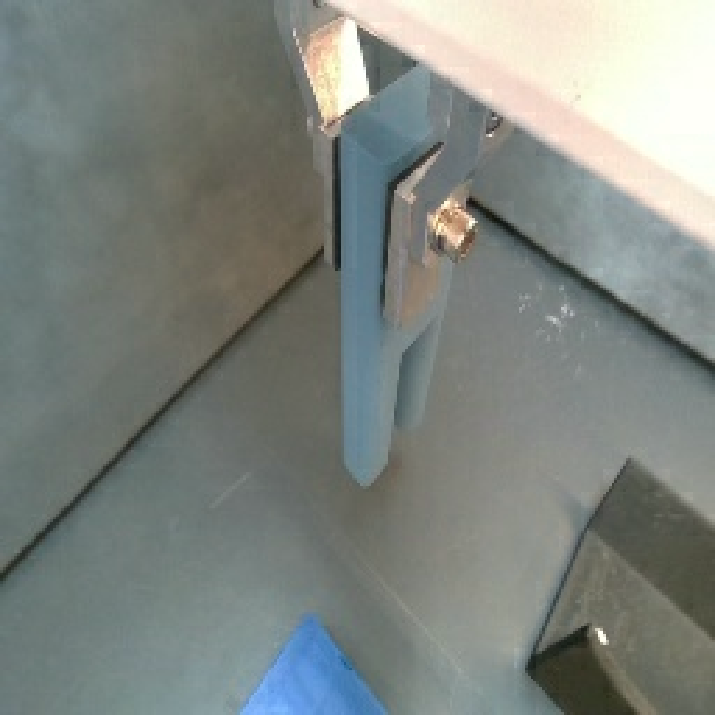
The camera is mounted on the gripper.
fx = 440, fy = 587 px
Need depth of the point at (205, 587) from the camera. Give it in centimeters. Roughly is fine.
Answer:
26
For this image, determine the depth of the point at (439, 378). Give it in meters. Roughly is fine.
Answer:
0.32
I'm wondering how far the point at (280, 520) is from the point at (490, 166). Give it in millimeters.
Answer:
289
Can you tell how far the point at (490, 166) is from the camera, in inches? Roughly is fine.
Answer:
15
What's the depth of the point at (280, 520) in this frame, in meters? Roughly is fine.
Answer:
0.27
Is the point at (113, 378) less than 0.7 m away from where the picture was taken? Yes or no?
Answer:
Yes
